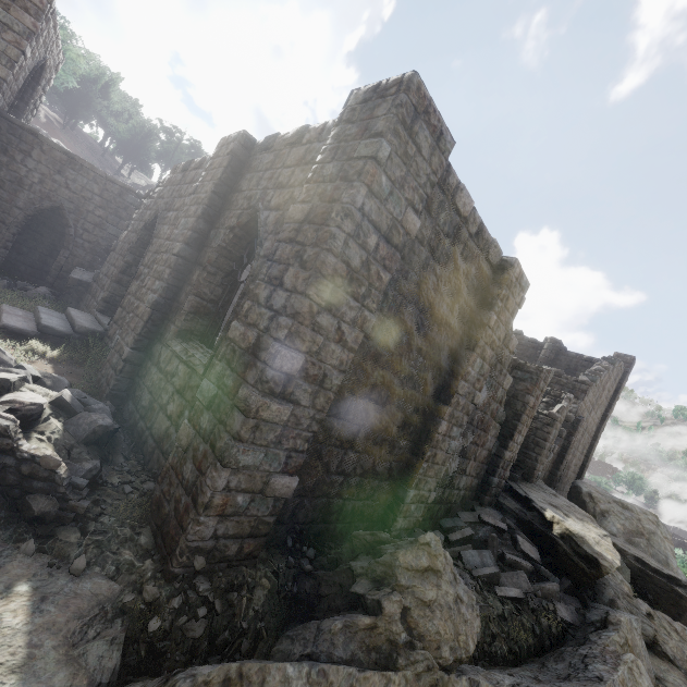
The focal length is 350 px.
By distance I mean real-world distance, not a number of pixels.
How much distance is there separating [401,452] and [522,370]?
6851 millimetres

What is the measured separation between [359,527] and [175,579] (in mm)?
4000

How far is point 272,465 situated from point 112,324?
337 inches

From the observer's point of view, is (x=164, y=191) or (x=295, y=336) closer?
(x=295, y=336)

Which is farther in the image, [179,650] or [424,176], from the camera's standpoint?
[424,176]

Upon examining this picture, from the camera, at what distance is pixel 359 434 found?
636cm

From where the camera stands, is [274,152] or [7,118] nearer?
[274,152]

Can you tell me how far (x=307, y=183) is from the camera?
17.4 feet

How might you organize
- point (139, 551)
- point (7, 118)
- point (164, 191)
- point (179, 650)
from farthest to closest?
1. point (7, 118)
2. point (164, 191)
3. point (139, 551)
4. point (179, 650)

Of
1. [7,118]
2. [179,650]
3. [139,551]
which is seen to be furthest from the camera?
[7,118]

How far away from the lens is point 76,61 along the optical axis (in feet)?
133

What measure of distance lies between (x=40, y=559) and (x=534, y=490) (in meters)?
15.4

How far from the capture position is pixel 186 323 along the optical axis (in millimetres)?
7450

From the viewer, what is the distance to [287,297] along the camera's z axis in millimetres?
4613

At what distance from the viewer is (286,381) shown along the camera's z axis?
14.9 ft

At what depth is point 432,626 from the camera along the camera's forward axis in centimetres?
469

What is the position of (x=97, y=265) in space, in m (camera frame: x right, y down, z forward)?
(-11.53, -3.70, 16.33)

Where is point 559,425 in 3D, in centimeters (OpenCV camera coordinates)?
(958, 361, 1548)

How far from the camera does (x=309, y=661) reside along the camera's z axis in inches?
142

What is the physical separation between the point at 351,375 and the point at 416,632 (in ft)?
11.7

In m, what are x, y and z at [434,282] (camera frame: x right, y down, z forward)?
(1.72, -1.15, 6.52)

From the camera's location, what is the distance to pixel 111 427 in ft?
20.6

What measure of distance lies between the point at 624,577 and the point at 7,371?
21.6 m
